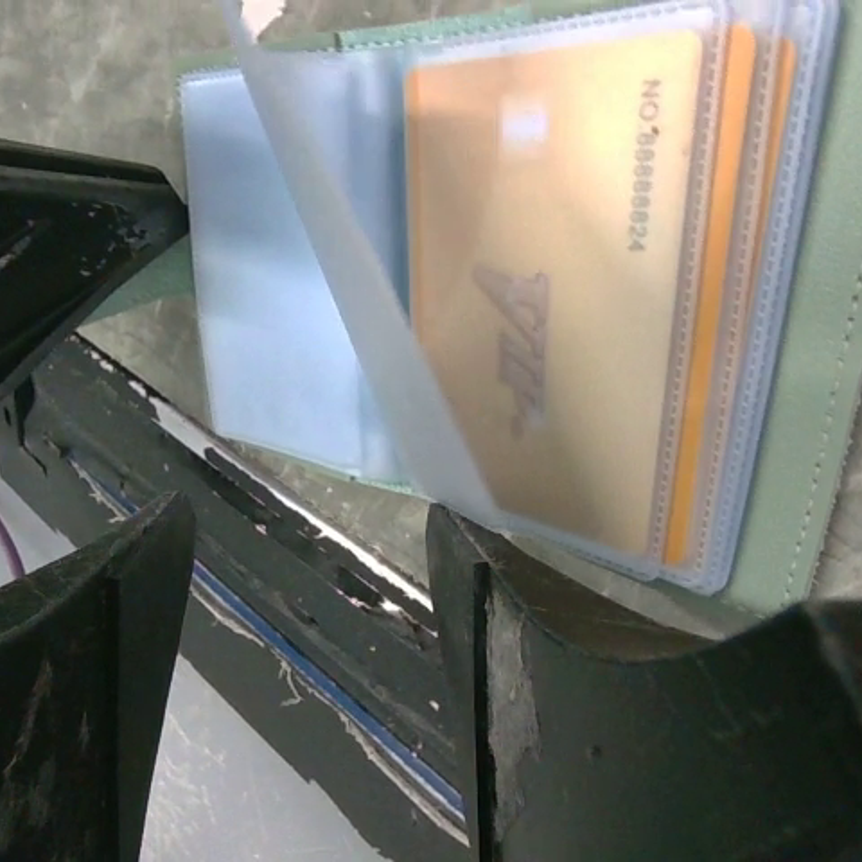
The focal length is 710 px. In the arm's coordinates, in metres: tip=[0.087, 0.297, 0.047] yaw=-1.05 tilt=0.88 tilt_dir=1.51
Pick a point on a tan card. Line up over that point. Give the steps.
Tan card: at (548, 157)
Going straight down, the gripper lands at: (401, 465)
Offset right in the picture ≈ 0.030 m
Offset up in the picture ≈ 0.070 m
Picture right, in the arm's axes = (cos(yaw), sin(yaw)) = (cos(-1.05), sin(-1.05)) = (0.498, -0.867)
Picture up, in the arm's axes = (-sin(yaw), cos(yaw)) = (0.867, 0.498)
Move = offset right · picture right + offset up · picture up = 0.030 · (0.498, -0.867) + 0.070 · (0.867, 0.498) = (0.076, 0.009) m
Target = tip + move = (0.087, 0.297) + (0.076, 0.009) = (0.163, 0.306) m
Distance to move = √(0.076² + 0.009²) = 0.077 m
Lined up already (within 0.02 m)? 0.077 ≥ 0.02, so no
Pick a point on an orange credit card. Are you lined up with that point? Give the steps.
Orange credit card: at (744, 45)
Going straight down, the gripper lands at: (401, 465)
Offset right in the picture ≈ 0.056 m
Offset up in the picture ≈ 0.085 m
Picture right, in the arm's axes = (cos(yaw), sin(yaw)) = (cos(-1.05), sin(-1.05)) = (0.498, -0.867)
Picture up, in the arm's axes = (-sin(yaw), cos(yaw)) = (0.867, 0.498)
Move = offset right · picture right + offset up · picture up = 0.056 · (0.498, -0.867) + 0.085 · (0.867, 0.498) = (0.102, -0.006) m
Target = tip + move = (0.087, 0.297) + (0.102, -0.006) = (0.189, 0.291) m
Distance to move = √(0.102² + (-0.006)²) = 0.102 m
Lined up (within 0.02 m)? 0.102 ≥ 0.02, so no
